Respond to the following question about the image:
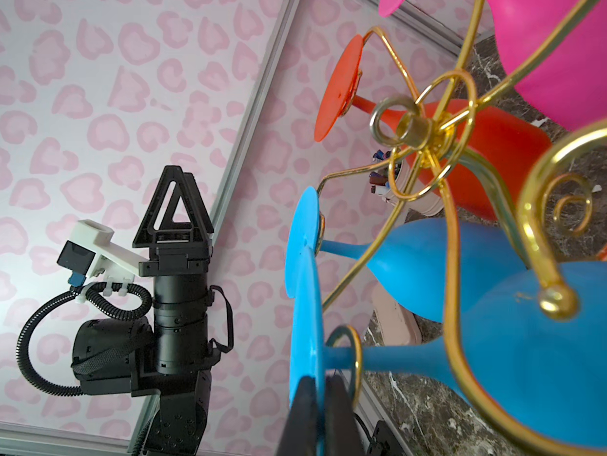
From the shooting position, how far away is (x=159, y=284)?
34.9 centimetres

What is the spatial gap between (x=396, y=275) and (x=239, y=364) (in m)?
0.62

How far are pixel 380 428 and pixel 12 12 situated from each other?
3.094 ft

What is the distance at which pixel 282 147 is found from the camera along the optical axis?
71.5 centimetres

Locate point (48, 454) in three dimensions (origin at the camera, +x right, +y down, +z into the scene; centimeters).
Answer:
(-49.6, 41.0, 68.7)

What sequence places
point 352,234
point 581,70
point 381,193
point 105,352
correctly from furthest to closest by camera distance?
point 352,234 → point 381,193 → point 105,352 → point 581,70

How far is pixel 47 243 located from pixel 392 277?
688 mm

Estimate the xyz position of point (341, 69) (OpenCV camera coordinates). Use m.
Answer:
(0.029, -0.115, 0.245)

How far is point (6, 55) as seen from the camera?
1.932ft

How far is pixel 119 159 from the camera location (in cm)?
65.3

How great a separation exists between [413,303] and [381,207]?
554 mm

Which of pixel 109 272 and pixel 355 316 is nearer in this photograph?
pixel 109 272

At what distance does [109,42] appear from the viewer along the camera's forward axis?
0.61 m

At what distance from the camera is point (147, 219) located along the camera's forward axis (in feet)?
1.03

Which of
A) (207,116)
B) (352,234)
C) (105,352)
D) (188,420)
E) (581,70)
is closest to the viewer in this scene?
(581,70)

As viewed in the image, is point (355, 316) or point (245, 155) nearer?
point (245, 155)

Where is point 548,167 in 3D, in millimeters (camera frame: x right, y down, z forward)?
(48, -11, 61)

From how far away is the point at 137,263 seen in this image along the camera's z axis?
34.5cm

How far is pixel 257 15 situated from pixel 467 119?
2.210ft

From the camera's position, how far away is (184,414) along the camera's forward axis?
1.221 feet

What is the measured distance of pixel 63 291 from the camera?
672mm

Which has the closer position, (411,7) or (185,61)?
(185,61)

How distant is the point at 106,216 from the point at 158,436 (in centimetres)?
44.0
